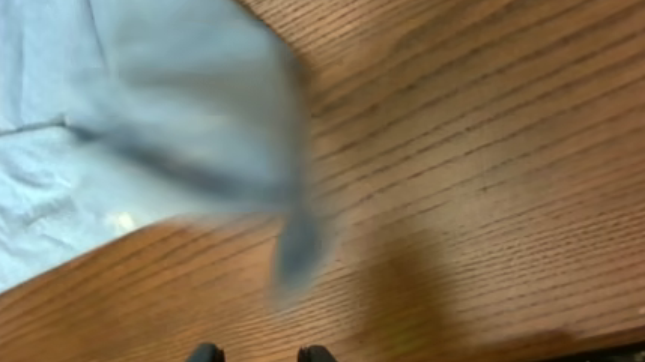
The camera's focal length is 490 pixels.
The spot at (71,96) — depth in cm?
23.7

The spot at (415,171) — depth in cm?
24.6

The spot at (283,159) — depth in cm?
24.6

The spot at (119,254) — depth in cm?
27.9

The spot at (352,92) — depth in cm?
23.0

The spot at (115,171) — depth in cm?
25.4

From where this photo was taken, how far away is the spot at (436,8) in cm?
21.3

